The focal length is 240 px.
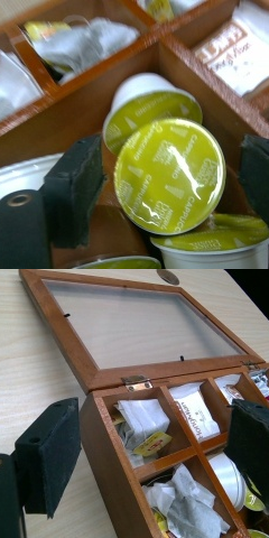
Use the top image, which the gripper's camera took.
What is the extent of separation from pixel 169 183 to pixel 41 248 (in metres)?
0.064

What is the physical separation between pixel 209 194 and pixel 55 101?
0.082 metres

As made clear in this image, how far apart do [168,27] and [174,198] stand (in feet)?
0.289

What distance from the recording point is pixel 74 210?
0.068 metres

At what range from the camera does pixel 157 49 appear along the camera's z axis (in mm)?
130

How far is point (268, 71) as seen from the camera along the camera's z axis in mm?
126

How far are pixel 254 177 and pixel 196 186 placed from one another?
0.089 feet

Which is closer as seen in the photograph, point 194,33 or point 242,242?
point 242,242

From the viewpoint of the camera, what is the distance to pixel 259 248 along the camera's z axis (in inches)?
3.25

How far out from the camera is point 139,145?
111 mm

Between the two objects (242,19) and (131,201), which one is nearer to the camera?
(131,201)

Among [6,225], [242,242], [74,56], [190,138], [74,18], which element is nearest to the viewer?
[6,225]

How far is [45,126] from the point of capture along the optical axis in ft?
0.416

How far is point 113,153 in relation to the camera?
0.135 metres

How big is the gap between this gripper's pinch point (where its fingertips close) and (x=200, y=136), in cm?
1.5

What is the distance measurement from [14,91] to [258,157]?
125 mm

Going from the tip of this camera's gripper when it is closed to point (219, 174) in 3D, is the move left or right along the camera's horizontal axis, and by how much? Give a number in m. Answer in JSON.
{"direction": "right", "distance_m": 0.018}

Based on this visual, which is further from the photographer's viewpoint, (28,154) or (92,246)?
(28,154)

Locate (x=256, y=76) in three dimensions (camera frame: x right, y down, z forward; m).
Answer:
(0.065, -0.031, 0.125)

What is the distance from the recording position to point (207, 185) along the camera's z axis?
0.099 metres

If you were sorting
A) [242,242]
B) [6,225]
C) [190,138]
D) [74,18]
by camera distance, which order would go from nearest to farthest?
1. [6,225]
2. [242,242]
3. [190,138]
4. [74,18]

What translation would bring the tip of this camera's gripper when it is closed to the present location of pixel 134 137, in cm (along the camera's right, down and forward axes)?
(-1.6, -0.5, 0.1)

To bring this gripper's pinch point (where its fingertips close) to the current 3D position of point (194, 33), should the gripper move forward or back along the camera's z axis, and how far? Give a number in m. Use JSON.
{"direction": "forward", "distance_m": 0.026}

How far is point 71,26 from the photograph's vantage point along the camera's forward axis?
0.162 metres

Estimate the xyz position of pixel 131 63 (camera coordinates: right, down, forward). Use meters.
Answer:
(-0.001, -0.037, 0.128)

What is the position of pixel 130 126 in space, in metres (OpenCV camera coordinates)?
(-0.002, -0.004, 0.123)

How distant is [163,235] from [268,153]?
0.182ft
